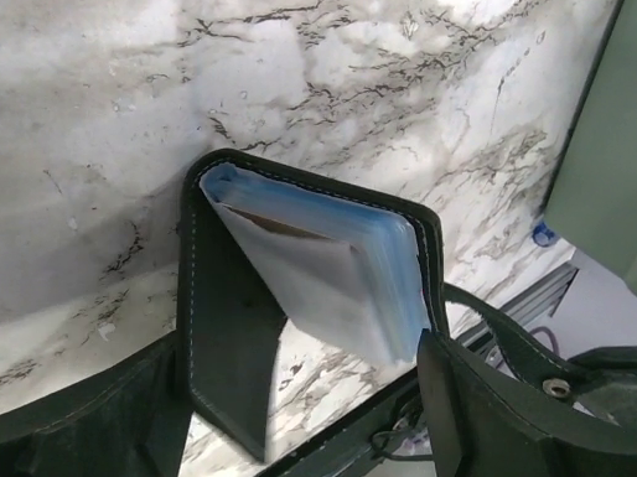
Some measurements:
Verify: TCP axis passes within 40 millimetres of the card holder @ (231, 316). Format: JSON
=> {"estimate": true}
